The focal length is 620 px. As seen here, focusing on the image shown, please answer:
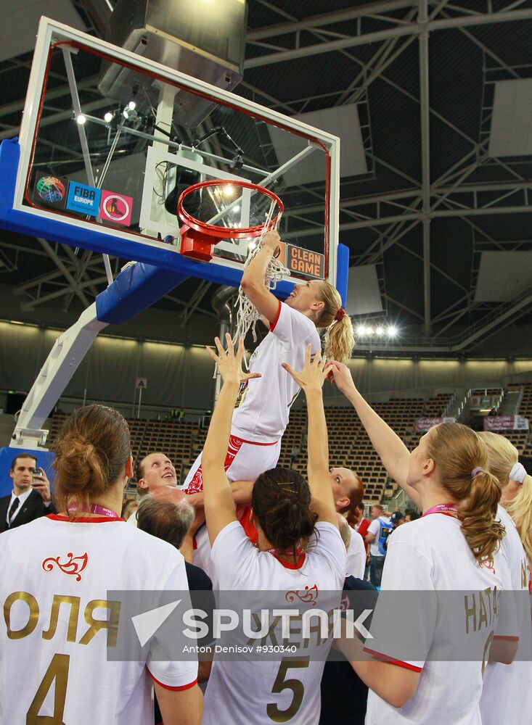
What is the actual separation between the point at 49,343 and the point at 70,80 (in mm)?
22774

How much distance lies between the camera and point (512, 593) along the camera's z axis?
2.46 metres

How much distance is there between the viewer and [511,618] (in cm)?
245

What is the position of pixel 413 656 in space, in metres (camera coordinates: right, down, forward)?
(0.47, 0.93, 1.98)

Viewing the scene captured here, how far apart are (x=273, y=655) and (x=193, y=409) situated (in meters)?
26.6

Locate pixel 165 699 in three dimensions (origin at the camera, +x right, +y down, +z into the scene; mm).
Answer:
(-295, 989, 1827)

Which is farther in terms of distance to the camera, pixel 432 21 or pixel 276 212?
pixel 432 21

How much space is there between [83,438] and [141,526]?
1.98ft

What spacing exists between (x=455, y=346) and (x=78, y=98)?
2481cm

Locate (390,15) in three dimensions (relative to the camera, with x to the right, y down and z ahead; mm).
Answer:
(2904, -8125, 14609)

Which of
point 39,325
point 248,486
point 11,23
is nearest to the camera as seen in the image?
point 248,486

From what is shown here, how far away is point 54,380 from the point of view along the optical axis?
24.6 feet

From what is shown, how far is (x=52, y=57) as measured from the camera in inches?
194

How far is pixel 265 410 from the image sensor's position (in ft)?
11.0

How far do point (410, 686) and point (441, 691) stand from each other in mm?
144

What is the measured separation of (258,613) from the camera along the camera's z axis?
2104mm

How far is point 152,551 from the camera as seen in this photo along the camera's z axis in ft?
6.18

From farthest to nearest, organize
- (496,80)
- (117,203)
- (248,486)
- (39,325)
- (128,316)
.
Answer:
(39,325), (496,80), (128,316), (117,203), (248,486)

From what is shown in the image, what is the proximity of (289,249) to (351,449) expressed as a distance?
20.3 metres

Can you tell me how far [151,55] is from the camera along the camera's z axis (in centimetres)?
692

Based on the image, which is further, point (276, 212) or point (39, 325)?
point (39, 325)

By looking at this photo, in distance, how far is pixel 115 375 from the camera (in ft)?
90.5

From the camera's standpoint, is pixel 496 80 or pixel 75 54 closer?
pixel 75 54
